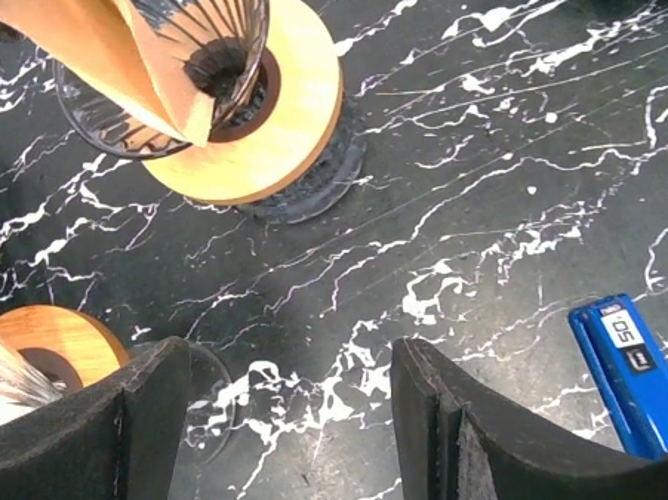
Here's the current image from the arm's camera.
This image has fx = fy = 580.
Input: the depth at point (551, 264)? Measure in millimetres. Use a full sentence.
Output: Seen from the camera, point (551, 264) lies at a depth of 358mm.
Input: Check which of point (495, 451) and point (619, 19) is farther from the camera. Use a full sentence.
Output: Depth comparison of point (495, 451) and point (619, 19): the farther is point (619, 19).
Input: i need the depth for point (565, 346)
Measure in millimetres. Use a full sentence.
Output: The distance from the camera to point (565, 346) comes out to 347mm.
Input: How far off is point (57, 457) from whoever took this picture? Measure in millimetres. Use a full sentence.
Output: From where the picture was taken, point (57, 457) is about 70mm away.
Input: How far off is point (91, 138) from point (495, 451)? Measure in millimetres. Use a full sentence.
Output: The straight-line distance between point (495, 451) and point (91, 138) is 236mm.
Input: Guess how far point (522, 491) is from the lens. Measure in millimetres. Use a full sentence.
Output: The estimated depth of point (522, 491) from the camera is 62mm.
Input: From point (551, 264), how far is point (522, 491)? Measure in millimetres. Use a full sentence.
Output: The Euclidean distance from point (551, 264) to point (522, 491) measures 318mm.
